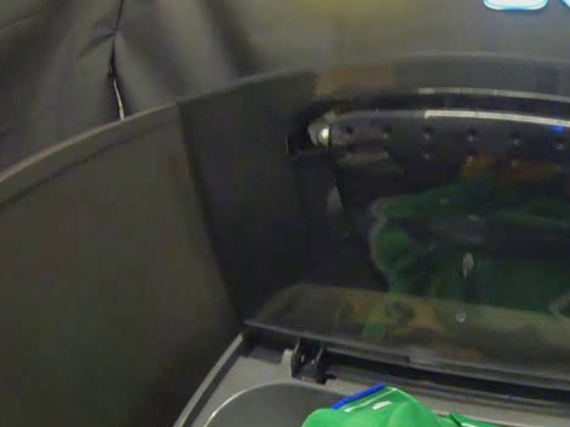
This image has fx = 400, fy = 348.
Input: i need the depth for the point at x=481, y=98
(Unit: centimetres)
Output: 17.0 cm.
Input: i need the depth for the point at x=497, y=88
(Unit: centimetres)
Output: 16.3 cm.
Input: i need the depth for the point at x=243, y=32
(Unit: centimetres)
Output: 82.8 cm.
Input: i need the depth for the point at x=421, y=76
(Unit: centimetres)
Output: 18.2 cm.
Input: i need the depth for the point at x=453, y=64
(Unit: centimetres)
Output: 17.0 cm.
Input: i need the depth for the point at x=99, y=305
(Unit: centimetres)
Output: 25.2 cm.
